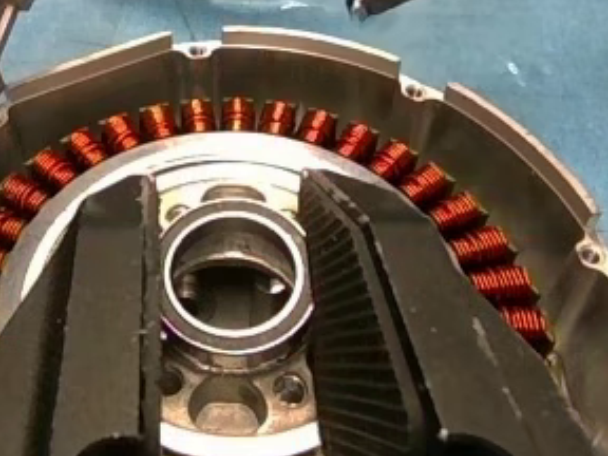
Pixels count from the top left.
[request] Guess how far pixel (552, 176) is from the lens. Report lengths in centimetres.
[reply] 11.8 cm from the camera.
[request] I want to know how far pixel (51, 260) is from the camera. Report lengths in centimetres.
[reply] Its depth is about 8.3 cm.
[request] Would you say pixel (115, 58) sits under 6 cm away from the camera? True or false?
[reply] False
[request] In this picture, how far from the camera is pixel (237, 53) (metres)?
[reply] Approximately 0.128 m.
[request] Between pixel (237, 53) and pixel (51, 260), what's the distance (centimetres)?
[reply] The distance is about 5.7 cm.
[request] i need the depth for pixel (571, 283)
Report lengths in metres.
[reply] Around 0.115 m.
